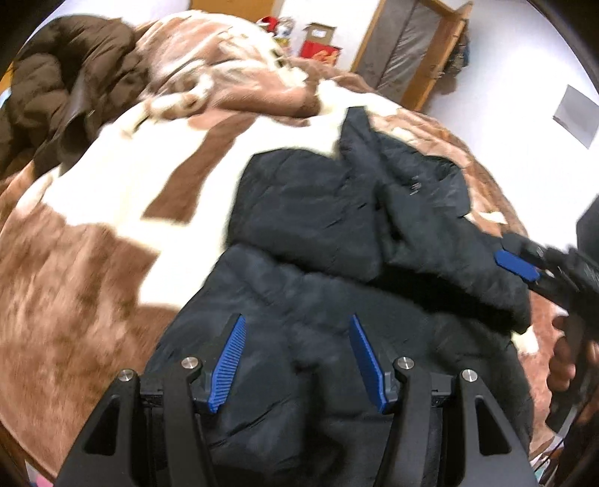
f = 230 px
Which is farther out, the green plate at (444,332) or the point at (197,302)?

I can't answer that: there isn't a green plate in the photo.

Give the pixel coordinates of a black padded jacket.

(337,224)

At which pixel can you see a brown-and-white blanket, and how far away, in millimeters?

(112,209), 217 mm

